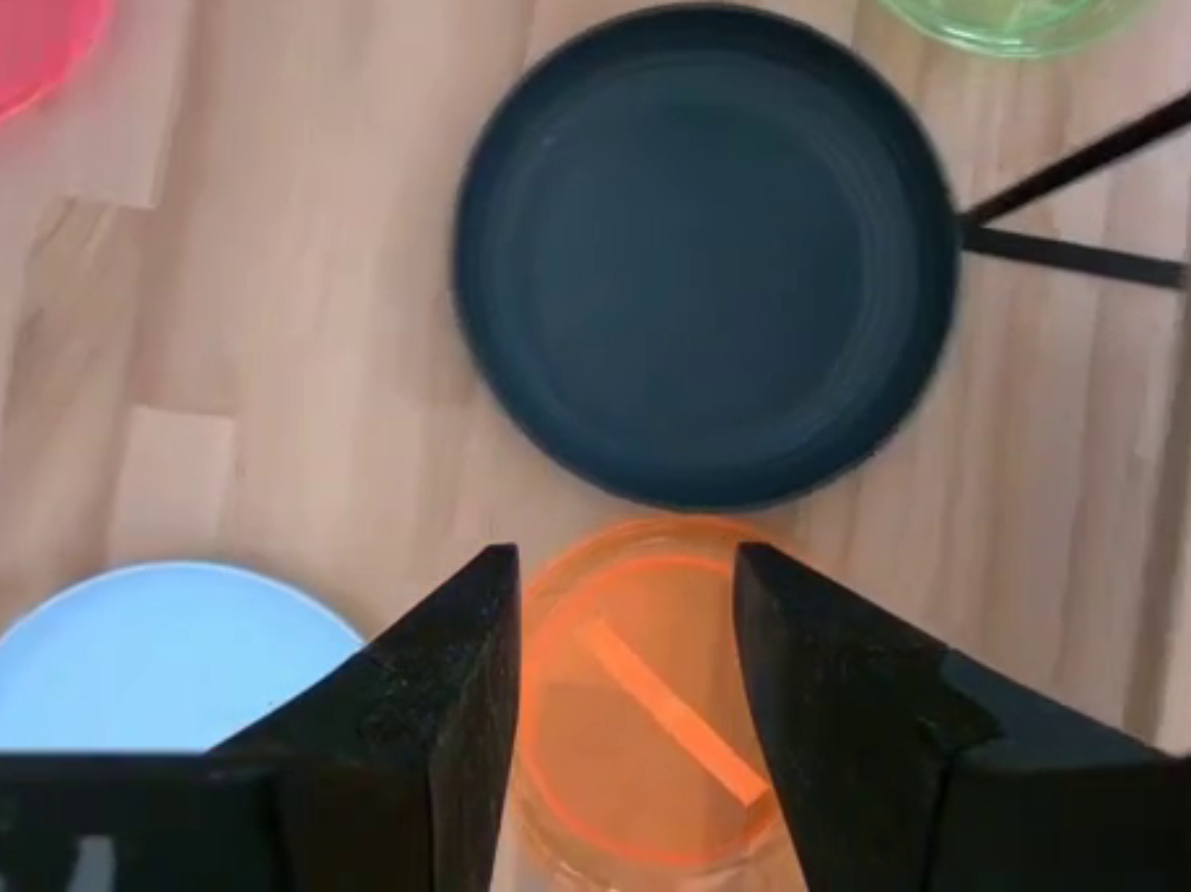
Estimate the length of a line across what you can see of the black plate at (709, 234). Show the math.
Actual span: about 19.5 cm
Edge pixels: (455, 258), (956, 258)
Span in the image = 956 - 455 = 501 px
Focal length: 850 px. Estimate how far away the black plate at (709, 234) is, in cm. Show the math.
Distance = focal length * actual span / span in the image = 850 * 19.5 / 501 = 33.1 cm
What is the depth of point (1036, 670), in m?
0.348
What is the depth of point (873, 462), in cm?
34.9
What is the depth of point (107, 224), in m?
0.340
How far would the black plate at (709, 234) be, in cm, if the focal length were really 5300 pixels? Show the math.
Distance = focal length * actual span / span in the image = 5300 * 19.5 / 501 = 206.3 cm
